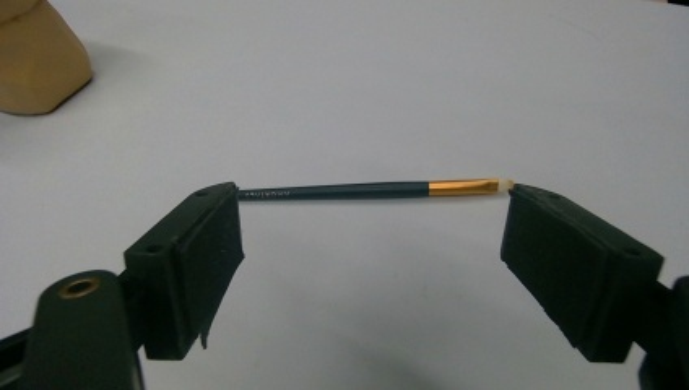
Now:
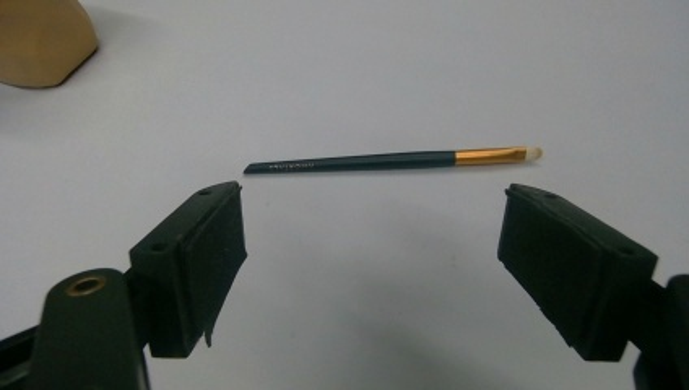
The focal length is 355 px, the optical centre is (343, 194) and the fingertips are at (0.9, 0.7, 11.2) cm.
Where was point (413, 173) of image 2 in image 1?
[388, 203]
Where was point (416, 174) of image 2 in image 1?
[391, 204]
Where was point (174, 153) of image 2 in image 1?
[156, 179]
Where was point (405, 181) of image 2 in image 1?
[380, 210]
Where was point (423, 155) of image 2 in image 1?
[398, 185]
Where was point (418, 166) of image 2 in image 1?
[393, 196]
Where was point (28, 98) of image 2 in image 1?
[17, 124]
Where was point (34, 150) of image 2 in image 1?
[17, 174]
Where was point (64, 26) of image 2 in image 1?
[58, 57]
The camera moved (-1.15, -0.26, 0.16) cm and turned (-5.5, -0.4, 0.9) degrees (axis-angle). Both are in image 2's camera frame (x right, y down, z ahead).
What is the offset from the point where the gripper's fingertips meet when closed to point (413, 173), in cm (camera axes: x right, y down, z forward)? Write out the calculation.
Same point in image 1: (388, 203)
Lens distortion: small
With the camera's turn undone = (388, 203) rotated by (5.5, 0.4, -0.9) degrees = (390, 168)
Parallax in x = 390 - 413 = -23 px
Pixels from centre = 390 - 343 = 47 px
Depth = (focal length × move right - pixels from centre × move ahead) / parallax = (355 × (-1.15) - 47 × 0.16) / (-23) = (-408.25 - 7.52) / (-23) = -415.77 / (-23) = 18.1 cm
Right of the camera = (x - centre x) × depth / focal length = (413 - 343) × 18.1 / 355 = 3.6 cm
Down from the camera = (y - centre y) × depth / focal length = (173 - 194) × 18.1 / 355 = -1.1 cm
Offset = (right, down, depth) - fingertips = (3.6, -1.1, 18.1) - (0.9, 0.7, 11.2) = (2.7, -1.8, 6.9) cm
Is that point where the fingertips would close? no
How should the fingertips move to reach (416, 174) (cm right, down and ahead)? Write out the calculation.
Same point in image 1: (391, 204)
Lens distortion: small
With the camera's turn undone = (391, 204) rotated by (5.5, 0.4, -0.9) degrees = (394, 169)
Parallax in x = 394 - 416 = -22 px
Pixels from centre = 394 - 343 = 51 px
Depth = (focal length × move right - pixels from centre × move ahead) / parallax = (355 × (-1.15) - 51 × 0.16) / (-22) = (-408.25 - 8.16) / (-22) = -416.41 / (-22) = 18.9 cm
Right of the camera = (x - centre x) × depth / focal length = (416 - 343) × 18.9 / 355 = 3.9 cm
Down from the camera = (y - centre y) × depth / focal length = (174 - 194) × 18.9 / 355 = -1.1 cm
Offset = (right, down, depth) - fingertips = (3.9, -1.1, 18.9) - (0.9, 0.7, 11.2) = (3.0, -1.8, 7.7) cm
Is that point where the fingertips would close? no
